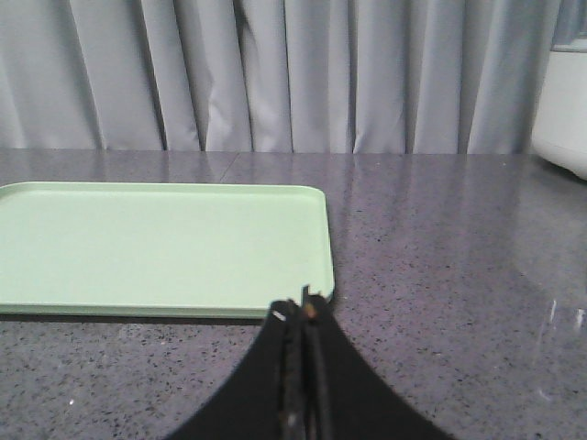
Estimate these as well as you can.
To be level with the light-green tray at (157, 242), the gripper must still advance 27.1 cm.
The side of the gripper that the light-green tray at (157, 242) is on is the left.
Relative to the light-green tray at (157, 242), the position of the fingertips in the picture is lower.
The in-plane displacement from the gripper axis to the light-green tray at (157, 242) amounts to 12.5 cm to the left and 9.9 cm down.
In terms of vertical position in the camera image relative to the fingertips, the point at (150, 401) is further down.
